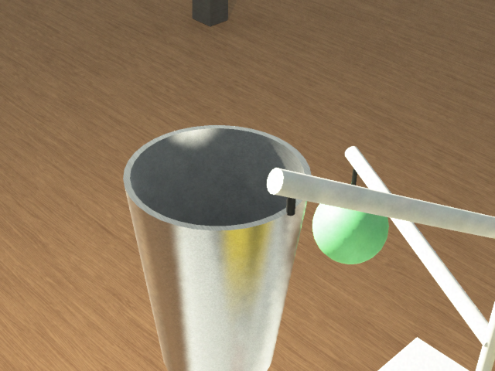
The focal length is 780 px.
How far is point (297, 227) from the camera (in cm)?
34.3
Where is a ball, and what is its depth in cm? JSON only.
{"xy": [349, 233], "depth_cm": 55.7}
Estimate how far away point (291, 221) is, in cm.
33.2
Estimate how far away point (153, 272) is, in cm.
34.9
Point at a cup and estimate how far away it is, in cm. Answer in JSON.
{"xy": [217, 267], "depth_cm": 32.8}
